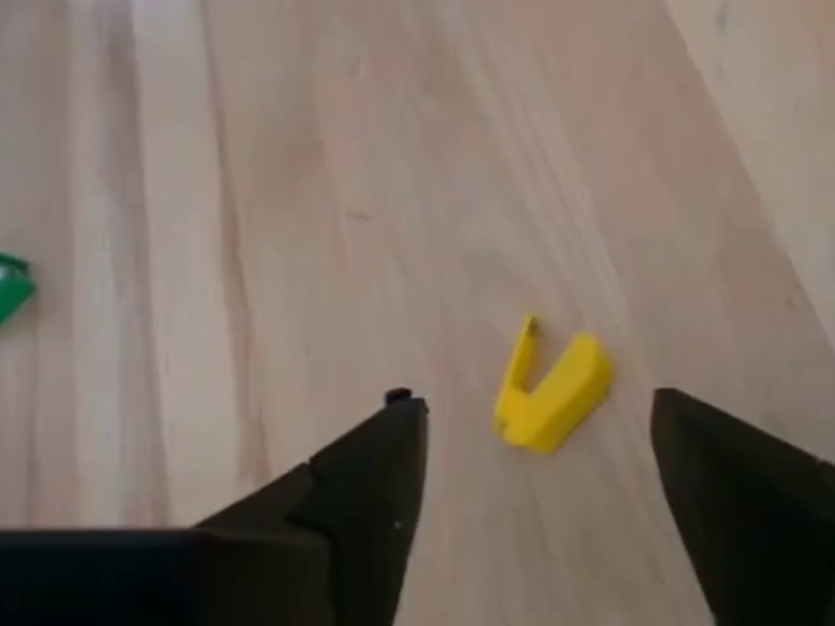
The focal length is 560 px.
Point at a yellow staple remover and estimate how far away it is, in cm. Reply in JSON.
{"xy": [547, 392], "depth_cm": 15.8}
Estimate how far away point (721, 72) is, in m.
0.181
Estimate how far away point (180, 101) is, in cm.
26.5
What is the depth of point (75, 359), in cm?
24.6
